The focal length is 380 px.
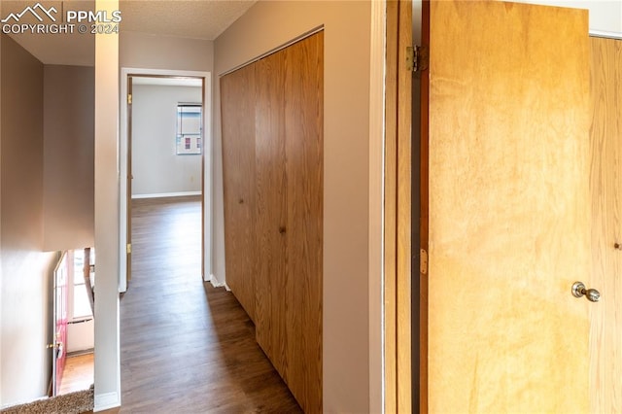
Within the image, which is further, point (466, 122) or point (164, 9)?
point (164, 9)

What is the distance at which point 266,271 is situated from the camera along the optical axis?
8.23 ft

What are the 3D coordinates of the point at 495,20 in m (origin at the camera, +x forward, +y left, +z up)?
(1.38, -0.66, 0.67)

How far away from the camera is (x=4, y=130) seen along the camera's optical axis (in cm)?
212

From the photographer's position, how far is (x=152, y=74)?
3.67 metres

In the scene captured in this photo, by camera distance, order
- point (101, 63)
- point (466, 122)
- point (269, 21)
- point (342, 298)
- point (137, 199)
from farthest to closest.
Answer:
1. point (137, 199)
2. point (269, 21)
3. point (101, 63)
4. point (342, 298)
5. point (466, 122)

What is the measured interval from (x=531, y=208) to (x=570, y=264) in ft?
0.96

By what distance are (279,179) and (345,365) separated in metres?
1.08

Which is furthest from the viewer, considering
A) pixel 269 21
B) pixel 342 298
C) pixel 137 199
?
pixel 137 199

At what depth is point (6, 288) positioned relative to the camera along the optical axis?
216cm

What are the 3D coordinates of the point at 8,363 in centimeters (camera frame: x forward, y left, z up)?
(219, 172, -89)

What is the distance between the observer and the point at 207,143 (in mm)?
3924

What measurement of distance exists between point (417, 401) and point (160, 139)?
8.88 m

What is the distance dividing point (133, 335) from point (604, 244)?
3.03 metres

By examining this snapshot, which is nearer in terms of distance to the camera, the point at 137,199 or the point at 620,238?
the point at 620,238

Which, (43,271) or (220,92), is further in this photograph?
(220,92)

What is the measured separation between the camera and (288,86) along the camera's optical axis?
2.12 meters

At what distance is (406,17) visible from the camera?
4.47 ft

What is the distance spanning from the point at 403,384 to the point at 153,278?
3.44 metres

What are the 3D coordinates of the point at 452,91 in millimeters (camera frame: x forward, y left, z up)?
(1355, -499, 406)

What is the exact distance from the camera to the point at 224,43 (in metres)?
3.45

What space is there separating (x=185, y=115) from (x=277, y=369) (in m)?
8.01

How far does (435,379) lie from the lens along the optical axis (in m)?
1.40
